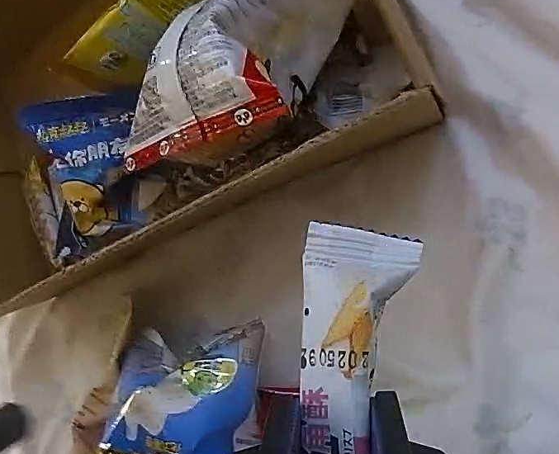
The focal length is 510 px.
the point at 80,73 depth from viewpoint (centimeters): 21
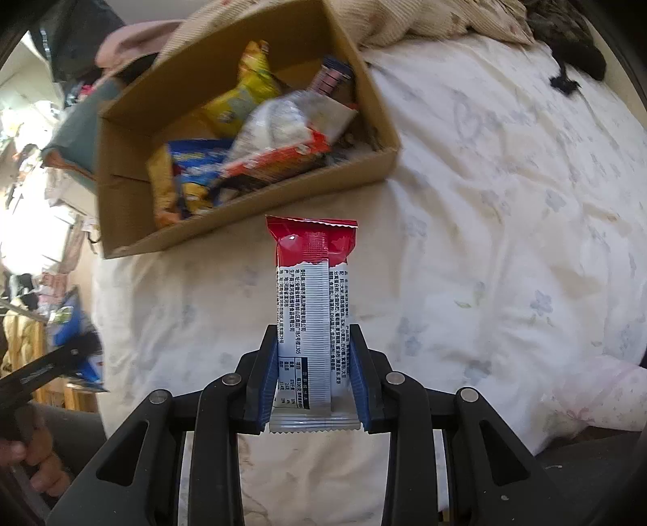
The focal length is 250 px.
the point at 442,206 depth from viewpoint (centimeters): 19
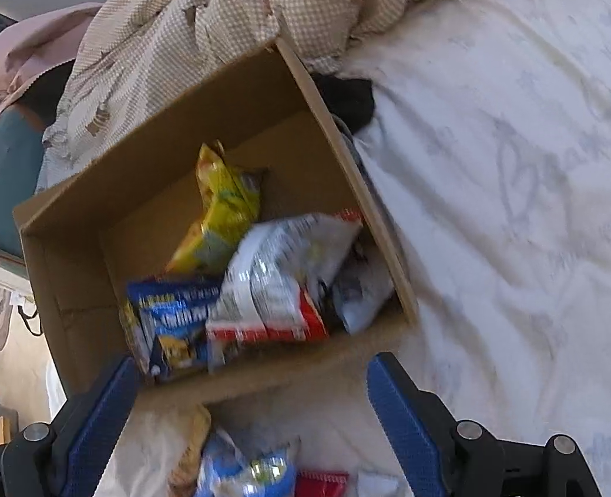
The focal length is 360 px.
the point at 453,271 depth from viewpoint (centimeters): 24
